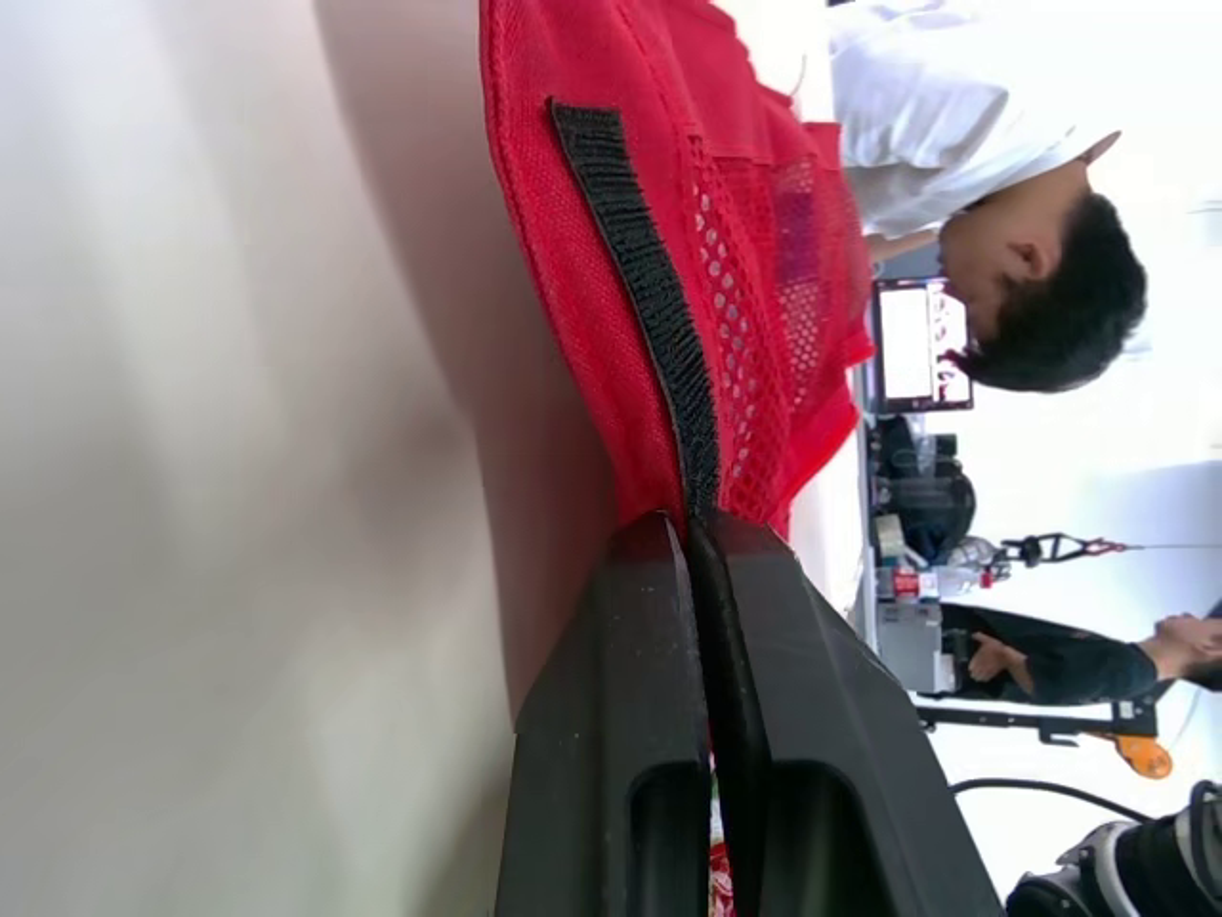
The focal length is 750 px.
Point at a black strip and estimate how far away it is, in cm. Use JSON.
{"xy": [592, 132], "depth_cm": 9.6}
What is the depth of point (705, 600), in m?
0.077
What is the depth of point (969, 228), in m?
0.912
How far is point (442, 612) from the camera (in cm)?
9.5
